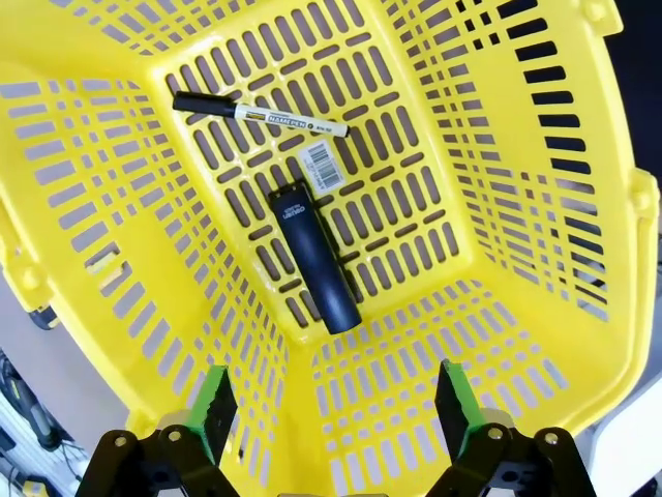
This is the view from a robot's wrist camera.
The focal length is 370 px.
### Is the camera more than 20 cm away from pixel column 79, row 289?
No.

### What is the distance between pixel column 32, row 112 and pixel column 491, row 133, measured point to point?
Approximately 25.7 cm.

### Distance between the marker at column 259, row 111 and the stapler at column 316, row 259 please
Approximately 11.8 cm.

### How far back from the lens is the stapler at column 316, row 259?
Approximately 27.0 cm.

